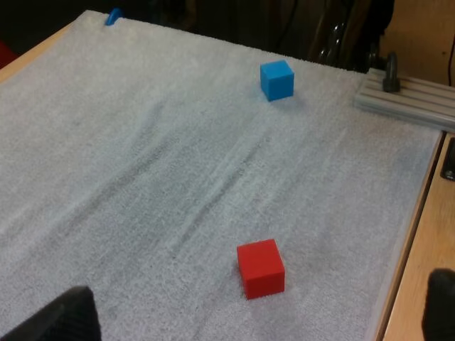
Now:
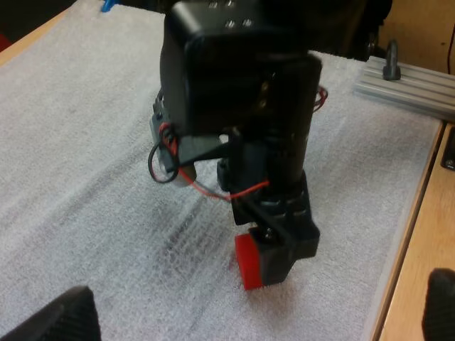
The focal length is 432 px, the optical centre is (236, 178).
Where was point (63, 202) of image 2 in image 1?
[68, 212]
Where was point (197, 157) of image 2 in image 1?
moved
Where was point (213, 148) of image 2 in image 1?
moved
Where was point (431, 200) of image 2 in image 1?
[431, 210]
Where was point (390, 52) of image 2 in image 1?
[390, 64]
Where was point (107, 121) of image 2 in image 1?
[111, 133]
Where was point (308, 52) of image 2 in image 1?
moved
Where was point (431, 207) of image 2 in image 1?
[430, 217]
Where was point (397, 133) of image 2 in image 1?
[397, 144]
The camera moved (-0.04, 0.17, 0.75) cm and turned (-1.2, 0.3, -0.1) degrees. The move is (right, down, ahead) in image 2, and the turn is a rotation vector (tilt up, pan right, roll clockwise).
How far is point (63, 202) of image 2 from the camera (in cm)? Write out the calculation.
Same point in image 1: (68, 212)
Lens distortion: small
With the camera's turn undone = (68, 212) rotated by (1.2, -0.3, 0.1) degrees = (66, 203)
Disparity in x = 66 - 63 = 3 px, too small to triangulate
Estimated depth ≈ 49.1 cm
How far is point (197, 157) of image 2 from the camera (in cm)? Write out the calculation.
Same point in image 1: it moved, so can't triangulate
Estimated depth ≈ 31.3 cm
